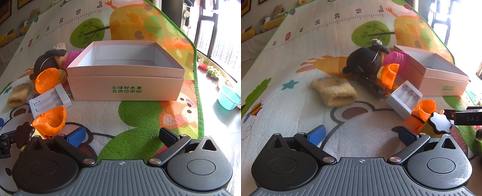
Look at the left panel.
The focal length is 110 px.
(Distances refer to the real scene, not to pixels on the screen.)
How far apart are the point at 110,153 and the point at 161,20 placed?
1.539 ft

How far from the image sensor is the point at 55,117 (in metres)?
0.150

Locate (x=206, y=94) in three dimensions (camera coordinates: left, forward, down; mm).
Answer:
(-1072, 1132, -91)

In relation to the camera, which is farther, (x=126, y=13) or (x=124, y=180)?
(x=126, y=13)

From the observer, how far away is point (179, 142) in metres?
0.074

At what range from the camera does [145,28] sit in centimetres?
34.9

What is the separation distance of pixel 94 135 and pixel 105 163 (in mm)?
102

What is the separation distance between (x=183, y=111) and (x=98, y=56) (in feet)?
0.929

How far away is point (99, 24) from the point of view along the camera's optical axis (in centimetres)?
35.8

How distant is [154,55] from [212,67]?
195.1 centimetres

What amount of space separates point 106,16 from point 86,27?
9.4cm

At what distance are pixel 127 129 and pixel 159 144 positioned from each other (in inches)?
1.99

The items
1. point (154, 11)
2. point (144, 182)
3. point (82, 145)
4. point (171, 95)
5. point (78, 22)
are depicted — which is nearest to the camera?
point (144, 182)

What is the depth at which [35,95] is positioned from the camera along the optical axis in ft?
0.581

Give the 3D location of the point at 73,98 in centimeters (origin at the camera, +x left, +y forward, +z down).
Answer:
(9.4, 20.3, -0.5)

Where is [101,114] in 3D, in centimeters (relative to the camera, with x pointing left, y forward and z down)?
(3.3, 17.6, 2.1)

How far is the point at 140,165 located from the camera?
0.164ft

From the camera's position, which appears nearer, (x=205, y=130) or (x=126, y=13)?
(x=205, y=130)

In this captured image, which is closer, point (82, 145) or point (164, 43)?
point (82, 145)

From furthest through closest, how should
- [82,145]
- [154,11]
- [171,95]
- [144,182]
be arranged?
[154,11] → [171,95] → [82,145] → [144,182]

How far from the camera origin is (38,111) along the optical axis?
15.5cm

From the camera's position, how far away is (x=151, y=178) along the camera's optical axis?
0.132ft

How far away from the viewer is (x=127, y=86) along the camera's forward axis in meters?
0.176
